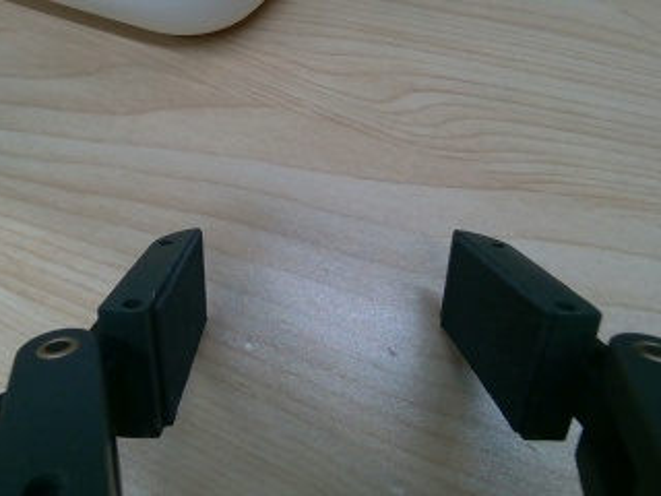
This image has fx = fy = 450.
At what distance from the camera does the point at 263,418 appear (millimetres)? 96
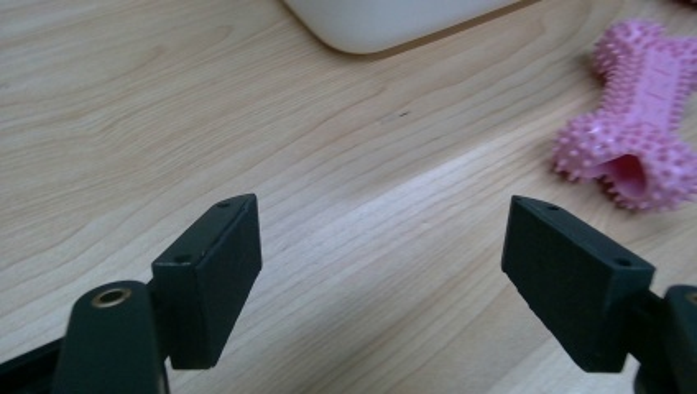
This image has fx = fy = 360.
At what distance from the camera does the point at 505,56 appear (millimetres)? 219
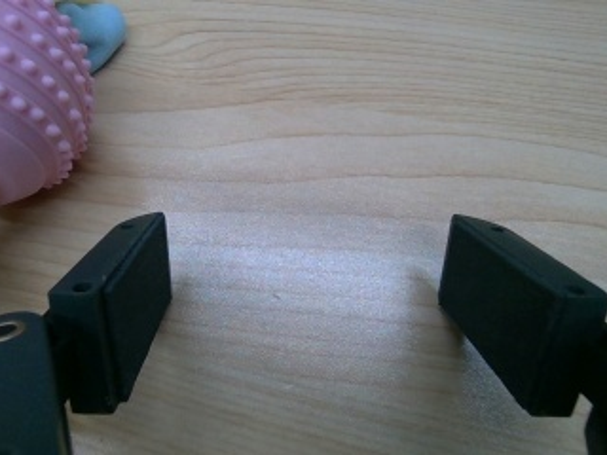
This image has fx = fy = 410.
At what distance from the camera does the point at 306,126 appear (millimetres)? 129
